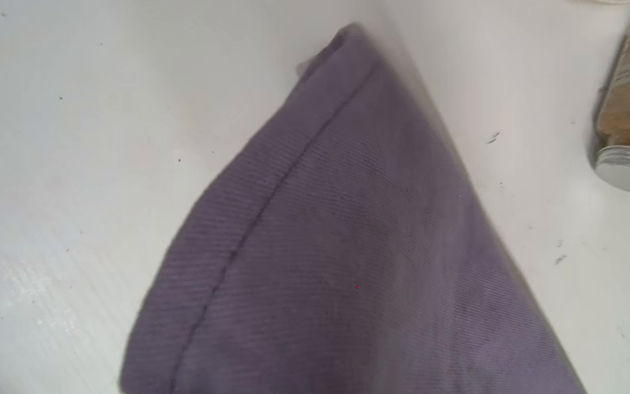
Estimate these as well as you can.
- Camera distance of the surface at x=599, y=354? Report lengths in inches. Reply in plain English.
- In this image, the depth of the surface at x=599, y=354 is roughly 10.9 in.
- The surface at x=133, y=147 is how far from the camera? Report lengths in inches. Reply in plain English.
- The surface at x=133, y=147 is at a depth of 8.1 in.
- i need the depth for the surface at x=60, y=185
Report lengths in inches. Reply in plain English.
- In camera coordinates, the surface at x=60, y=185 has a depth of 7.8 in.
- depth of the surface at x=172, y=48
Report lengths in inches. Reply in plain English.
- The range from the camera to the surface at x=172, y=48 is 8.2 in.
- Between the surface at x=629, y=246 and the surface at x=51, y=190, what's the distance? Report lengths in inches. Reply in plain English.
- The actual distance between the surface at x=629, y=246 and the surface at x=51, y=190 is close to 14.8 in.
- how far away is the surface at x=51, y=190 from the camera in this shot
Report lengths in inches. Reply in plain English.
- In camera coordinates, the surface at x=51, y=190 has a depth of 7.8 in.
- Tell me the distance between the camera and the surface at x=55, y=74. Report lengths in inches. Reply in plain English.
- The depth of the surface at x=55, y=74 is 7.8 in.
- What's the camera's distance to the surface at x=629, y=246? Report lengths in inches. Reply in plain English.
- From the viewpoint of this photo, the surface at x=629, y=246 is 11.2 in away.
